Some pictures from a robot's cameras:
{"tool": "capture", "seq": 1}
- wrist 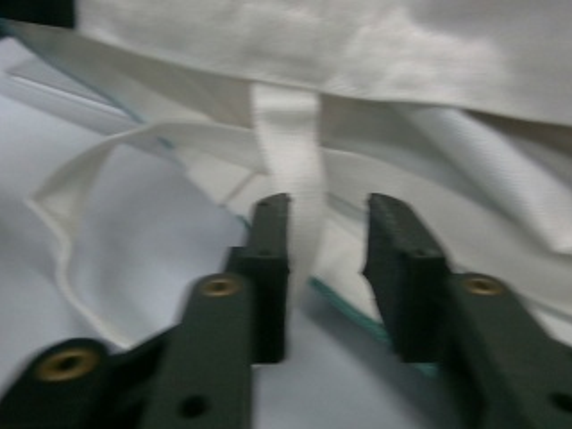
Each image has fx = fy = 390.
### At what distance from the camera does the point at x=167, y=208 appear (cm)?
about 21.4 cm

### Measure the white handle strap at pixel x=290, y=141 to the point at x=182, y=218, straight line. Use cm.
about 8.9 cm

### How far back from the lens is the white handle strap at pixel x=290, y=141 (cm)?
about 14.2 cm

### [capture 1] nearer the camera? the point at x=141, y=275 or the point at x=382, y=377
the point at x=382, y=377

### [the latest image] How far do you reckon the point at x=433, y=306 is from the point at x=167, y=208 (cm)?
about 16.9 cm

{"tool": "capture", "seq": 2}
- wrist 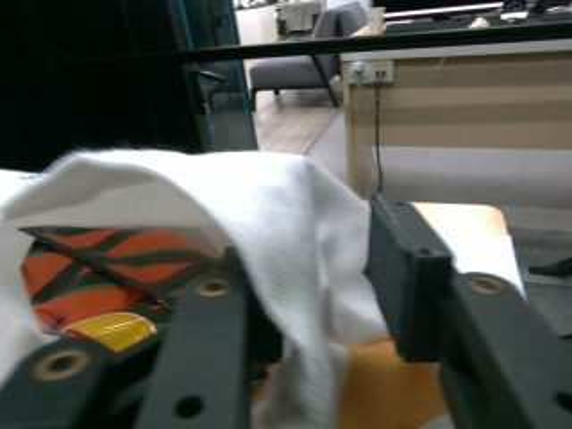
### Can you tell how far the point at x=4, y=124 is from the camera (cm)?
about 136.4 cm

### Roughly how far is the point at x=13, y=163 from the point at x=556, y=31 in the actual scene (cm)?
about 170.9 cm

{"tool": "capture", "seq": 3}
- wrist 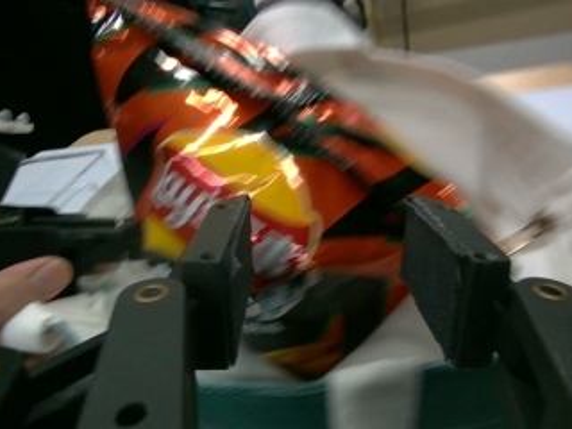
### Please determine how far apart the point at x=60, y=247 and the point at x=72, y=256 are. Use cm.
about 0.8 cm

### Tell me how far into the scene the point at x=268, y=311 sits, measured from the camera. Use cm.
about 15.7 cm

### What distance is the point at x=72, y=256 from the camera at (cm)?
about 21.8 cm

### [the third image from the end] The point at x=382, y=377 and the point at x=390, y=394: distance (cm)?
about 0.6 cm

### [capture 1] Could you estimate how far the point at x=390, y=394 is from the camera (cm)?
about 12.8 cm

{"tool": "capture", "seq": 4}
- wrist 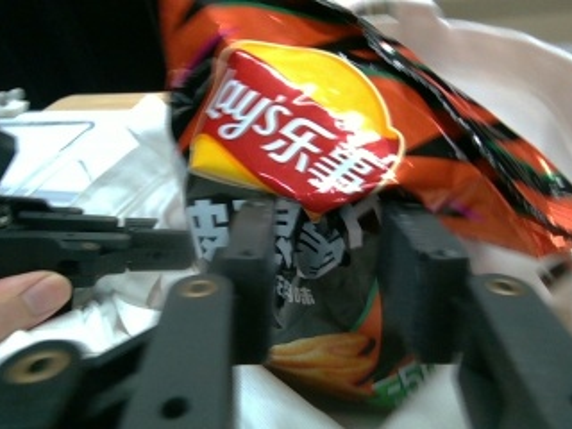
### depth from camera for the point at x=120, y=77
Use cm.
about 147.6 cm

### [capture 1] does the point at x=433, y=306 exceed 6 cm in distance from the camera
yes

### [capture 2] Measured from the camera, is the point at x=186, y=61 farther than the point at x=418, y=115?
no

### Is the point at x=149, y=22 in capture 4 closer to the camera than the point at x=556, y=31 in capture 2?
no

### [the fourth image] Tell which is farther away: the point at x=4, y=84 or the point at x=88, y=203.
the point at x=4, y=84

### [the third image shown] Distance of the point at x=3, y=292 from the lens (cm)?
about 18.8 cm

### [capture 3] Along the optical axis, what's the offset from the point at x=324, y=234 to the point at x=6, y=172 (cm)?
about 5.4 cm

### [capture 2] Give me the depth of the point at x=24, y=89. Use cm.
about 140.7 cm

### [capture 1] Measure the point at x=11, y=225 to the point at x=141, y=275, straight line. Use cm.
about 9.9 cm

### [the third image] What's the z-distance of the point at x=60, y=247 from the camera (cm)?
about 21.3 cm

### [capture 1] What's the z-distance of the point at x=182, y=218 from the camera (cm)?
about 20.6 cm

